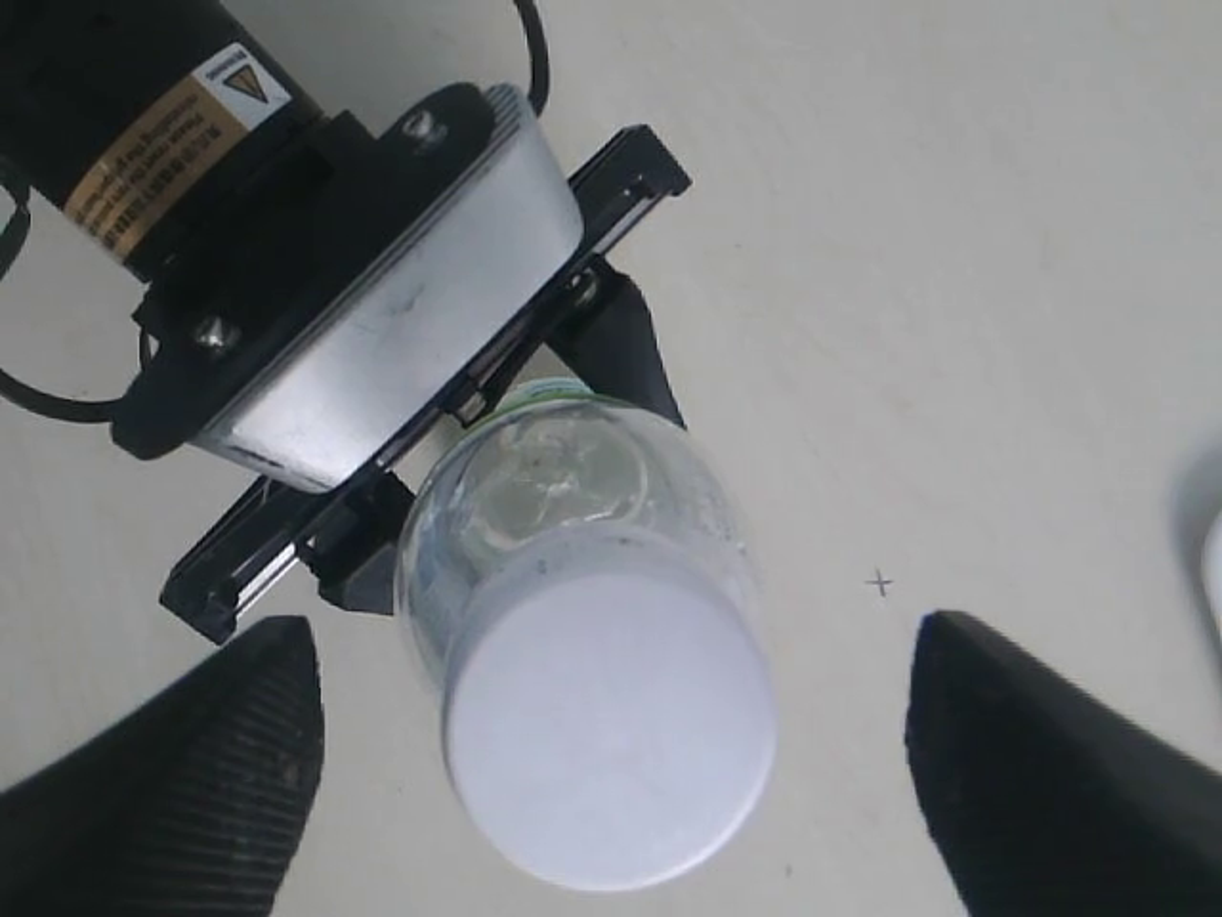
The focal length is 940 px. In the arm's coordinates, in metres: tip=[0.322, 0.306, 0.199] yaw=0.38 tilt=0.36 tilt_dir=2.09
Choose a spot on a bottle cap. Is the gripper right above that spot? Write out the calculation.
Bottle cap: pixel (608, 734)
Going straight down, the gripper lands at: (621, 688)
Error right in the picture ≈ -0.001 m
Error up in the picture ≈ -0.004 m
Picture right, in the arm's axes = (cos(yaw), sin(yaw)) = (cos(0.38), sin(0.38)) = (0.929, 0.371)
Picture up, in the arm's axes = (-sin(yaw), cos(yaw)) = (-0.371, 0.929)
Move = error right × picture right + error up × picture up = -0.001 × (0.929, 0.371) + (-0.004) × (-0.371, 0.929) = (0.001, -0.004) m
Goal = tip + move = (0.322, 0.306) + (0.001, -0.004) = (0.323, 0.302) m
Length of the move = √(0.001² + (-0.004)²) = 0.004 m
Lined up (within 0.02 m)? 0.004 < 0.02, so yes
